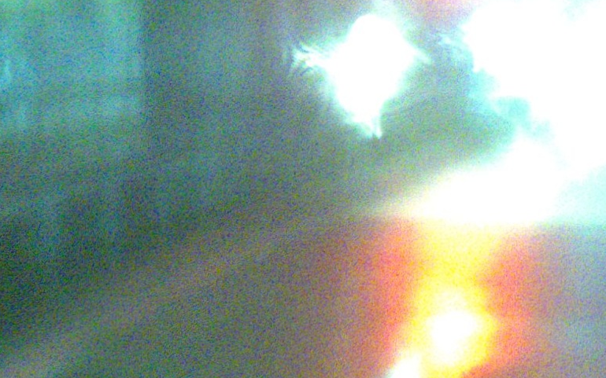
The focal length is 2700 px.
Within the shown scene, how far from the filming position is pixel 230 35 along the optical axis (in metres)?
27.8

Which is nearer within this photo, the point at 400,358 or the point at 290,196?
the point at 400,358

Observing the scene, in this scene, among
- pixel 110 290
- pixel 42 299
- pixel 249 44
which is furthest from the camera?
pixel 249 44

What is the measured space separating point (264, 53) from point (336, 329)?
13.1 m

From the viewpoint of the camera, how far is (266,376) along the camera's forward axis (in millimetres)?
13058

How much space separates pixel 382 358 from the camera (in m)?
14.0

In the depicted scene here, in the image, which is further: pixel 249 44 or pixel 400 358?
pixel 249 44

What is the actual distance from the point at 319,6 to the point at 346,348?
17272 millimetres

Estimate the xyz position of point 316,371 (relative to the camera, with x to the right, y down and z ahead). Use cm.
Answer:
(7, 91, 1351)

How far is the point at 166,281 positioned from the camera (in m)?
17.0

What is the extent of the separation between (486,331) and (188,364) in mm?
2771

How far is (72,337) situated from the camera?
13383mm

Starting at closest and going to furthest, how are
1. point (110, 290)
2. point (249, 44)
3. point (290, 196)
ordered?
point (110, 290)
point (290, 196)
point (249, 44)

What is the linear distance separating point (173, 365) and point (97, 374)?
0.39 meters

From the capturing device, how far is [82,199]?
51.3 ft

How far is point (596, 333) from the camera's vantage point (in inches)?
610

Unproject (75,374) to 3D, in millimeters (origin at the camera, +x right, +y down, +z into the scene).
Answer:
(-1064, 863, 12728)

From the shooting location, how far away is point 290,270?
19.3 metres

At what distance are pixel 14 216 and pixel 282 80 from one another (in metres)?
14.7

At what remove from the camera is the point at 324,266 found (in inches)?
762

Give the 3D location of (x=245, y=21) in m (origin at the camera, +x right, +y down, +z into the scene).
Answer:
(-0.59, -1.72, 27.87)

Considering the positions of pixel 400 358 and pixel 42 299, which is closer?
pixel 400 358

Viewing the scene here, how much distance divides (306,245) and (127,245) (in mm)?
1829
